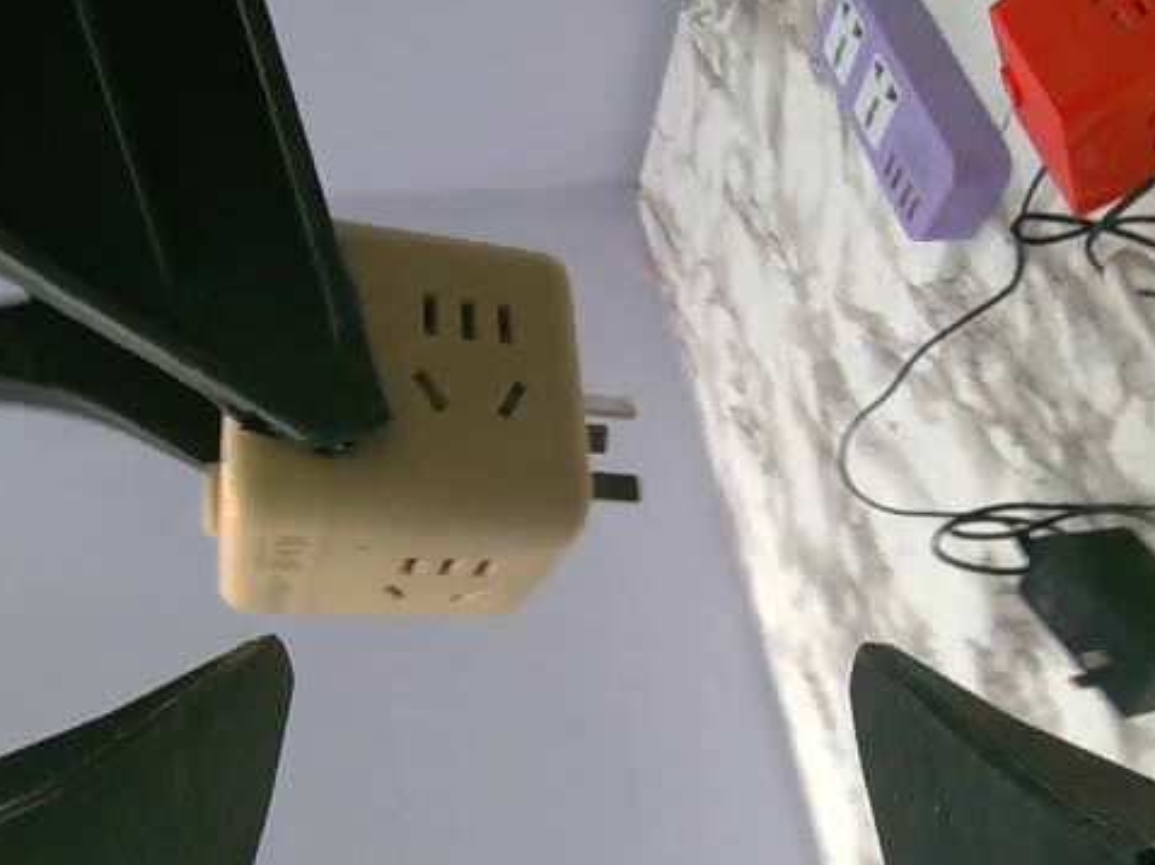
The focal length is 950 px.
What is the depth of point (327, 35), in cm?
79.3
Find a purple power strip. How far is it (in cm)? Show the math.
Position in the image: (929, 136)
Edge pixels: (855, 130), (962, 74)
Size in the image = sqrt((962 - 855)**2 + (130 - 74)**2) = 121 px
Real size ~ 5.9 cm
Depth = focal length * real size / size in the image = 950 * 5.9 / 121 = 46.3 cm
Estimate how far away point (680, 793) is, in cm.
75.7
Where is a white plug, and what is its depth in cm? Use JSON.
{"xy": [455, 506], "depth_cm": 14.8}
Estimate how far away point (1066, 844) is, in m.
0.080
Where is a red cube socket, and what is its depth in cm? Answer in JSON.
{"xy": [1127, 51], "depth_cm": 28.3}
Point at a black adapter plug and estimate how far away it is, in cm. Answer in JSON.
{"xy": [1112, 602], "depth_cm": 35.2}
